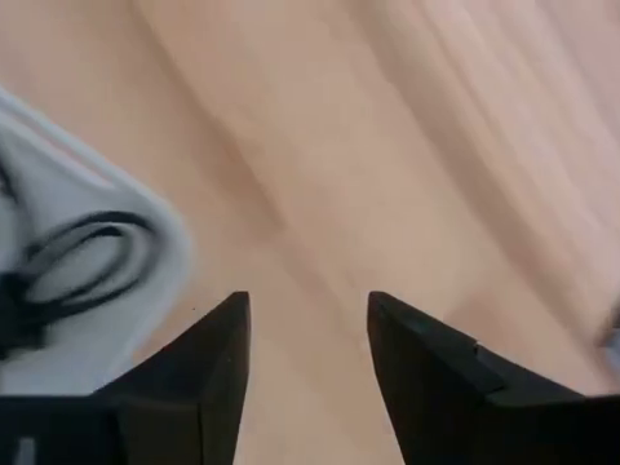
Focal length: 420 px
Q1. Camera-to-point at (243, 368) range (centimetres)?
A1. 8.9 centimeters.

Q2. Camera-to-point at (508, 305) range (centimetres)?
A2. 29.7 centimeters.

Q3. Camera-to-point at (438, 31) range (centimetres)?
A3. 29.3 centimeters.

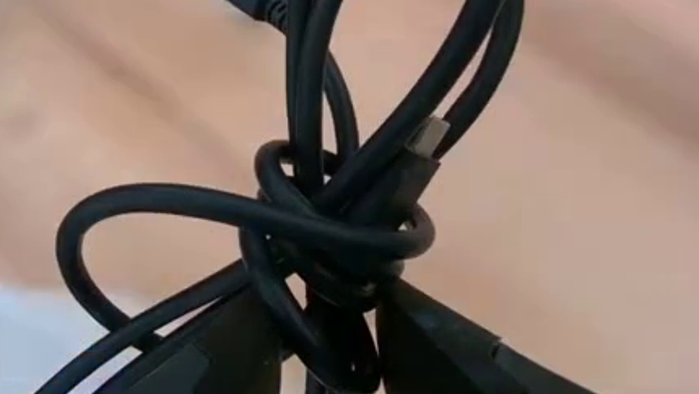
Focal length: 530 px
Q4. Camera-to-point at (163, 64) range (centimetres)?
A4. 26.3 centimeters.

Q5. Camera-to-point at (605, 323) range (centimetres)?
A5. 21.8 centimeters.

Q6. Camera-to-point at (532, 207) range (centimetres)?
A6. 22.5 centimeters.

